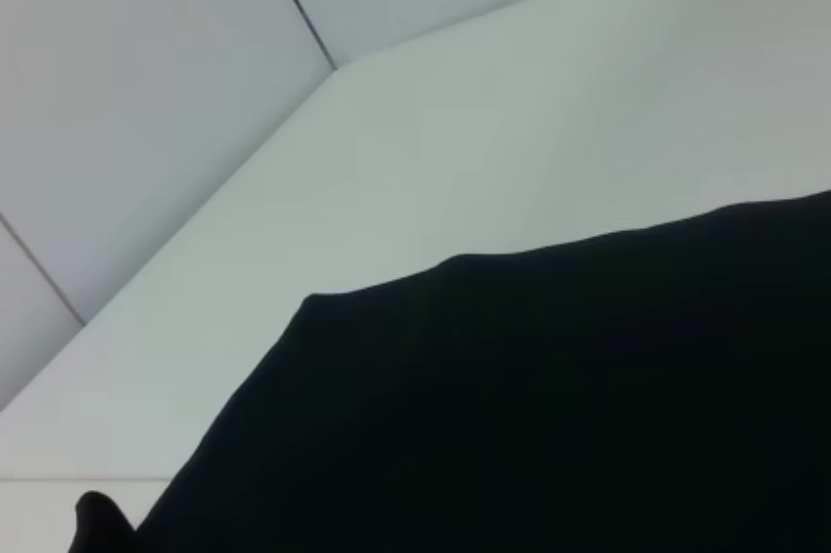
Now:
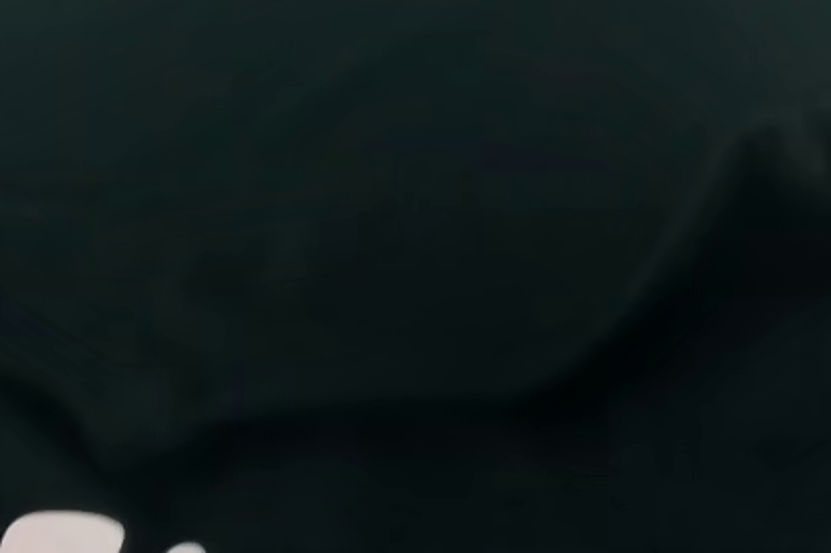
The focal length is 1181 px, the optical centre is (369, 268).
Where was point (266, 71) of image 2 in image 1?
[662, 513]
